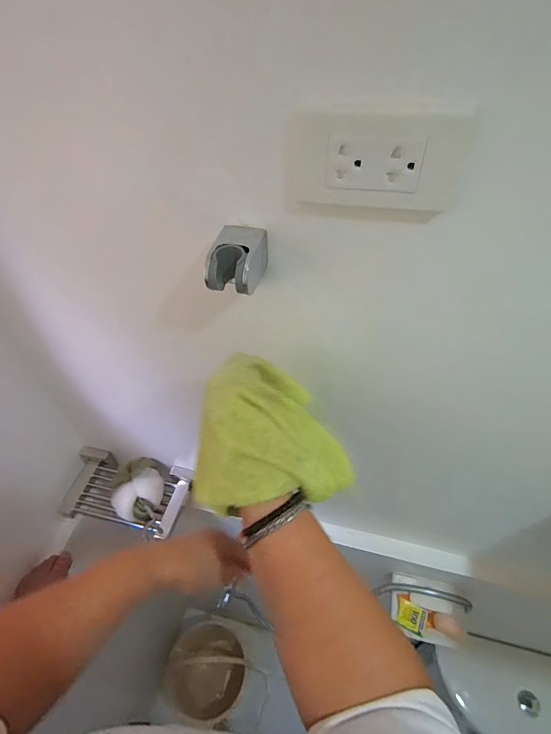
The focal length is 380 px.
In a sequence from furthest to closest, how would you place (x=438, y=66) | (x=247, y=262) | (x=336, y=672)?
(x=247, y=262) > (x=336, y=672) > (x=438, y=66)

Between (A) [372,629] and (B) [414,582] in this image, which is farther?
(B) [414,582]

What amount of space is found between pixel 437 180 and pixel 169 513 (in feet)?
2.277

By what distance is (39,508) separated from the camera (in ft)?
2.315

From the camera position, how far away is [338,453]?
0.402 m

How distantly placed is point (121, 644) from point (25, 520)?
91.4 centimetres

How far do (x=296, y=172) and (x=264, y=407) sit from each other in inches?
7.53

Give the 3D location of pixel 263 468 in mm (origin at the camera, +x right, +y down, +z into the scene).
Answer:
(-9, 77, 292)

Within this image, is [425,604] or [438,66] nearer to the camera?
[438,66]

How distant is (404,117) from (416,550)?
77.7 centimetres

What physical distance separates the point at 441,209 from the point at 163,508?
0.685m

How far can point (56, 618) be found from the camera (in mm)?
307

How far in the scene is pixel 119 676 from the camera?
1.265m

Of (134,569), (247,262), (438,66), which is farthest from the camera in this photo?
(134,569)

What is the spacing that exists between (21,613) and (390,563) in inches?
27.41

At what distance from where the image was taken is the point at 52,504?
0.735m

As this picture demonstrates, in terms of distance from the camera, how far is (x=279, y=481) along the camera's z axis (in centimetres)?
29.7

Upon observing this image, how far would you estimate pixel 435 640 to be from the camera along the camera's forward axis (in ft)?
2.367

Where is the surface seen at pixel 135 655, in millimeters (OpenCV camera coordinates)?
(-477, 985, 1314)

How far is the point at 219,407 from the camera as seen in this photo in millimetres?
307

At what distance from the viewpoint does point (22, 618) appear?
30.2cm

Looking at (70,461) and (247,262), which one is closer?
(247,262)

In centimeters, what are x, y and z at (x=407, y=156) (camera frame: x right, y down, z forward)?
(9.6, -15.3, 27.9)
